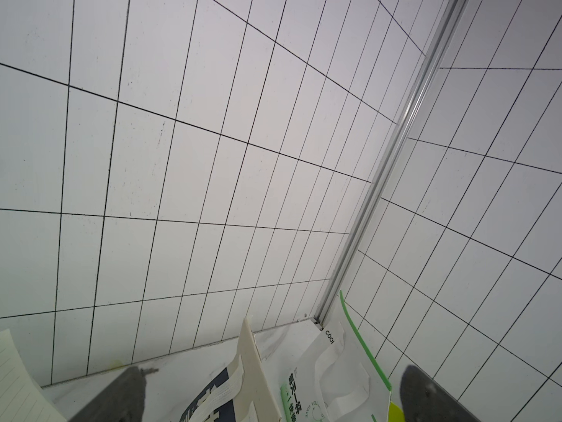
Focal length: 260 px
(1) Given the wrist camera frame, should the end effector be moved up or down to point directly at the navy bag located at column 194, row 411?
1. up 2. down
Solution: 2.
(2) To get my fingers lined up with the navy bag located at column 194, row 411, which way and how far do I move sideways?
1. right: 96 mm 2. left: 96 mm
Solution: 2.
